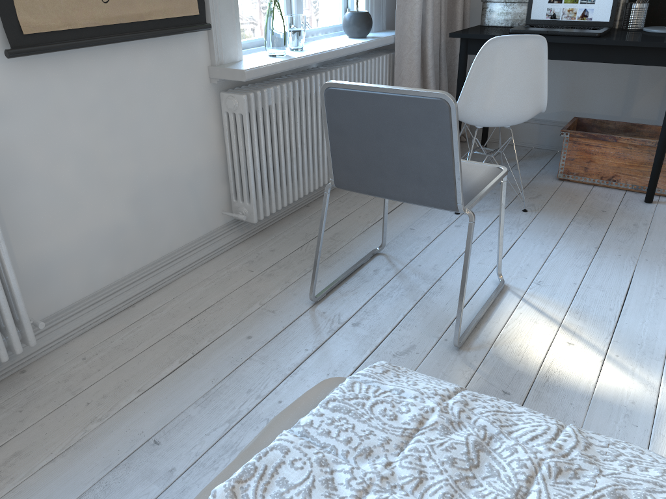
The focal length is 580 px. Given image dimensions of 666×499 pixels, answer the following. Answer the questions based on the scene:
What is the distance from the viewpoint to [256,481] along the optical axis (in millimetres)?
625

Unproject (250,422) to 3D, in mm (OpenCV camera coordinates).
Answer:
(-222, 439, 1554)

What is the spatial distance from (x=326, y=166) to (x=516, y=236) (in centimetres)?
97

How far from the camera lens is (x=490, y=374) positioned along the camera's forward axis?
172cm

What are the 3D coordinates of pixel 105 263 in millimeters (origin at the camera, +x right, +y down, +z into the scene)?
(-802, 12, 2029)

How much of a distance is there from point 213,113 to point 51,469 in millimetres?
1436

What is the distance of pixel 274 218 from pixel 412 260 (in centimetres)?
74

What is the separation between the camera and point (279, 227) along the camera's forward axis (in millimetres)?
2705

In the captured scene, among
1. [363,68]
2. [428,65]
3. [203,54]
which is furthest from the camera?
[428,65]

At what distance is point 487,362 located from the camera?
1.77 m

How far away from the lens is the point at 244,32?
253 centimetres

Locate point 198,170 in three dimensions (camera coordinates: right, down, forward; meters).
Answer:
(-0.54, -0.36, 2.31)

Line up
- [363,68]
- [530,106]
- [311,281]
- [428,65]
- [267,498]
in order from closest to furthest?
[267,498]
[311,281]
[530,106]
[363,68]
[428,65]

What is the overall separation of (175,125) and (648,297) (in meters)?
1.85

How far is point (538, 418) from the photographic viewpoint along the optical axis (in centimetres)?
75

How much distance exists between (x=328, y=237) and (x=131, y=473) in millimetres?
1426

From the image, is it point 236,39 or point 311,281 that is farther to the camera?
point 236,39

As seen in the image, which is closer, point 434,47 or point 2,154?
point 2,154

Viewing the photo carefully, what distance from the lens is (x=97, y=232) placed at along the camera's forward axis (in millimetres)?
1971

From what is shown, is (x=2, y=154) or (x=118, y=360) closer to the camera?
(x=2, y=154)

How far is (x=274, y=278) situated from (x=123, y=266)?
558 mm

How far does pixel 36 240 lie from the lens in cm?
179

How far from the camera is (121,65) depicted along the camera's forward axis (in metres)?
1.90
